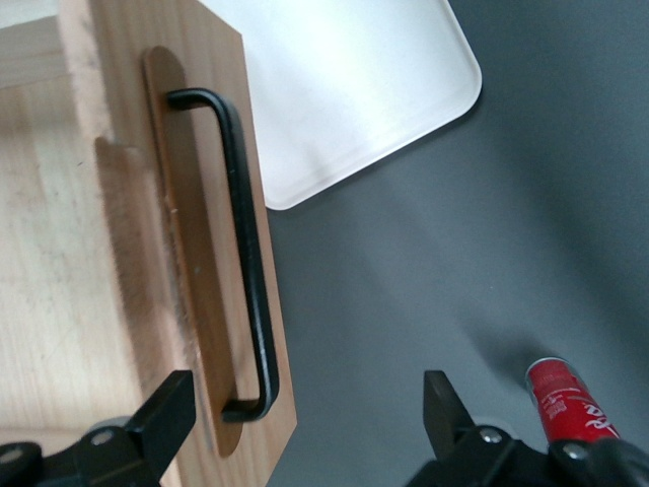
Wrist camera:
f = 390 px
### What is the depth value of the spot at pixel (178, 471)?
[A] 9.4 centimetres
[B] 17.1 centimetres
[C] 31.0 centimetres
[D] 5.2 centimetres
[B] 17.1 centimetres

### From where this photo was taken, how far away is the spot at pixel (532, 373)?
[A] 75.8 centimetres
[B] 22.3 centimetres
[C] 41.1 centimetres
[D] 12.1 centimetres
[C] 41.1 centimetres

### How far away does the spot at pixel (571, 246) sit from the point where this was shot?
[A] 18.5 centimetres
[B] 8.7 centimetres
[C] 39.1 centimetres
[C] 39.1 centimetres

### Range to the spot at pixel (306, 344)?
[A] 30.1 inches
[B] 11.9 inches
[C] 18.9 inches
[C] 18.9 inches

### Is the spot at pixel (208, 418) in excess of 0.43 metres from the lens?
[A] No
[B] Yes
[A] No

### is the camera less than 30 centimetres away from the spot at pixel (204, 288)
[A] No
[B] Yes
[B] Yes

